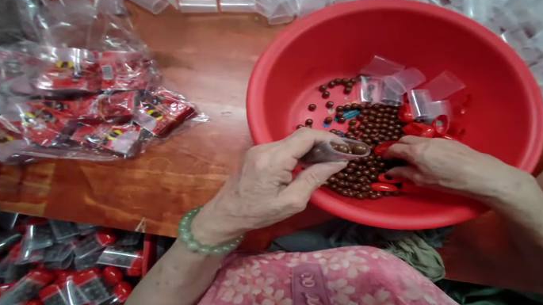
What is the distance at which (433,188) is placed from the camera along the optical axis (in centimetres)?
24.8

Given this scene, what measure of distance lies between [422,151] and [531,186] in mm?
94

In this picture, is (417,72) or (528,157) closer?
(528,157)

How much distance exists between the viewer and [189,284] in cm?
21.7

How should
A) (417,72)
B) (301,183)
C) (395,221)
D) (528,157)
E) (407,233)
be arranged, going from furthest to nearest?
(417,72) → (407,233) → (528,157) → (395,221) → (301,183)

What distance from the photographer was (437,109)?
0.359m

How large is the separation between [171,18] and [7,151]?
316 mm

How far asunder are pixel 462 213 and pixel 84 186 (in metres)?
0.451

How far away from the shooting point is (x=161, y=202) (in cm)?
34.6

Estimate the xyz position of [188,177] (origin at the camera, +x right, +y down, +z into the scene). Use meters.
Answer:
(-0.111, 0.046, 0.353)

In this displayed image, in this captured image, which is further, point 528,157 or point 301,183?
point 528,157

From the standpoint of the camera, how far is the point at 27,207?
1.128ft

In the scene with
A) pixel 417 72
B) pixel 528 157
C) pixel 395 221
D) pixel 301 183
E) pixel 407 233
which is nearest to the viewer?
pixel 301 183

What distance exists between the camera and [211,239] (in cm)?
18.9

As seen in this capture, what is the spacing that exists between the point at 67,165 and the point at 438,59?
0.523 meters

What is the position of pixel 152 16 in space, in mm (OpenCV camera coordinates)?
(-170, -258, 395)

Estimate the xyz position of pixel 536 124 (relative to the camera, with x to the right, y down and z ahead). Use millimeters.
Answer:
(295, -41, 267)

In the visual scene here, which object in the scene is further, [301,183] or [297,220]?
[297,220]

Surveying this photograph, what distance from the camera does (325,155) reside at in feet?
0.620

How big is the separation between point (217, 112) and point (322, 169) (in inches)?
9.21

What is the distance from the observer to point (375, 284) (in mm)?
206

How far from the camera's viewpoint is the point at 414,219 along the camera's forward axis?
230 millimetres

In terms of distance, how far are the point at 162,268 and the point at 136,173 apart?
18.8 cm
